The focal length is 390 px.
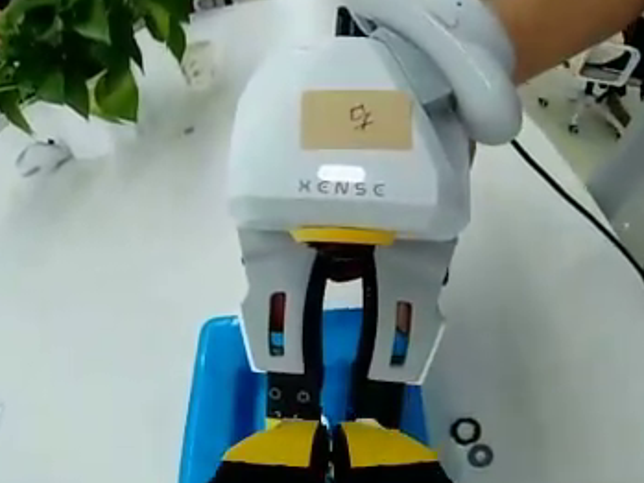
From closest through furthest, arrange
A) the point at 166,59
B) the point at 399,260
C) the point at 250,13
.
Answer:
the point at 399,260 → the point at 166,59 → the point at 250,13

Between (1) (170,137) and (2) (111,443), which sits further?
(1) (170,137)

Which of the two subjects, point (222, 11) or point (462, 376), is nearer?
point (462, 376)

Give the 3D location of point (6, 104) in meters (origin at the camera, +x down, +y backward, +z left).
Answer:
(-0.181, -0.360, 0.412)

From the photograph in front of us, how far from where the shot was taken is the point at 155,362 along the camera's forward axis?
0.861ft

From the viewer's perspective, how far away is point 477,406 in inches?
8.50

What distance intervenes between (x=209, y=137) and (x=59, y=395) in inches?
14.71

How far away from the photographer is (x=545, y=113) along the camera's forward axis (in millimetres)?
1915

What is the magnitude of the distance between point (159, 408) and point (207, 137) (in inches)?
14.64

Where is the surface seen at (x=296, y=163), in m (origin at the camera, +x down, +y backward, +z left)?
(-0.018, -0.087, 0.006)

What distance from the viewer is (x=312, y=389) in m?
0.153

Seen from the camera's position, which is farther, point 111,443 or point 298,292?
point 111,443

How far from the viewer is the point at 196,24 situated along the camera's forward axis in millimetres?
1171

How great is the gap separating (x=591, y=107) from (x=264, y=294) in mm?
2657

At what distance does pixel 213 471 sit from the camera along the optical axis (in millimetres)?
182

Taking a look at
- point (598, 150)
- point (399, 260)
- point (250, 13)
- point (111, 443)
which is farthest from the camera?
point (598, 150)

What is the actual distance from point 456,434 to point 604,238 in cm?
24.0

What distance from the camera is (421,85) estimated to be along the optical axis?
3.56 inches

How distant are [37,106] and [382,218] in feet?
1.839

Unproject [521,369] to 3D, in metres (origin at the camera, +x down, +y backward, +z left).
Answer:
(0.086, -0.228, -0.134)

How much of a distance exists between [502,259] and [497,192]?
90 mm

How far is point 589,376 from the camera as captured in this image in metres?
0.213

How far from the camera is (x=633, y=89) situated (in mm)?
1645
